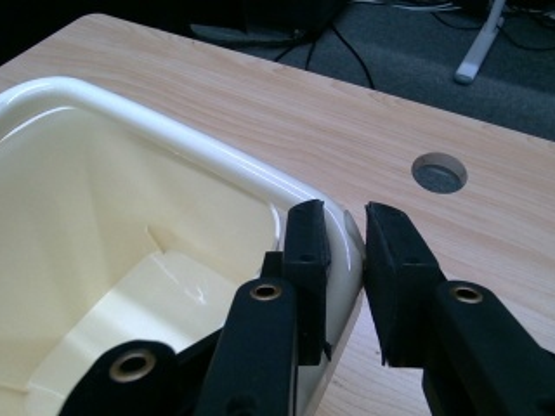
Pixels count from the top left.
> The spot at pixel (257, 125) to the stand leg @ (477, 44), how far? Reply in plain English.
They're about 1446 mm apart.
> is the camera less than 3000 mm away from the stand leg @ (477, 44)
yes
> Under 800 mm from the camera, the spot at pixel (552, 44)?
no
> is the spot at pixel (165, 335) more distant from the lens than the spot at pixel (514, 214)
no
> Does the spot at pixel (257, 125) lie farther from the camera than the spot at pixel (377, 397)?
yes
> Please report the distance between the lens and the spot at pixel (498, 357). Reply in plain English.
About 51 mm.
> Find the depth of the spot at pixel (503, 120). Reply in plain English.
I'd estimate 1228 mm.
